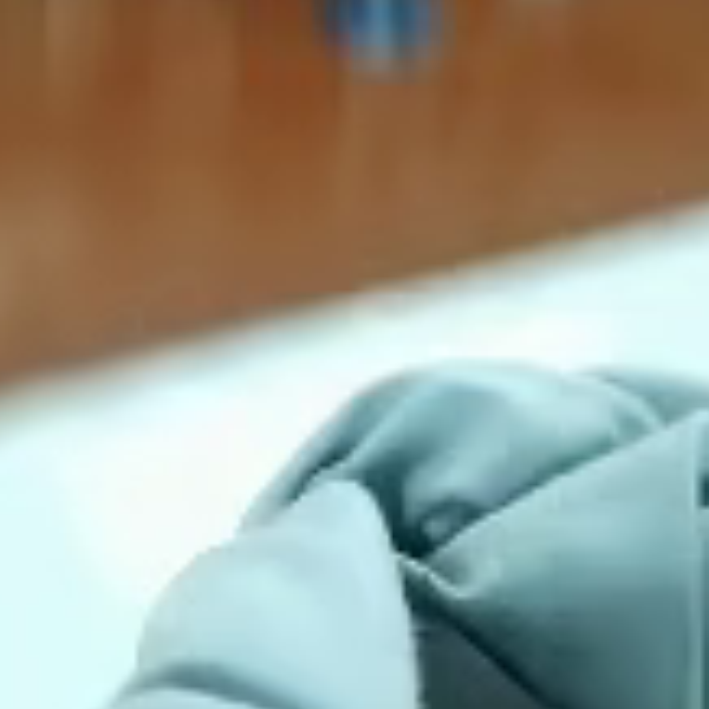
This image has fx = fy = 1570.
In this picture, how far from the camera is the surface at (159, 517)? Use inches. 33.7 inches
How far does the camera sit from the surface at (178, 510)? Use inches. 33.9 inches
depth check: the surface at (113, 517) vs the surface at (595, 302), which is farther the surface at (595, 302)
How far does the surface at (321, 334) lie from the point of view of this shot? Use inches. 38.7 inches
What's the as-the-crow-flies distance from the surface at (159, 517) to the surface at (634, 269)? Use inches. 15.9 inches
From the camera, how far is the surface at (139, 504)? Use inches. 33.9 inches
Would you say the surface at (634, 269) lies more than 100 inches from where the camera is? nope
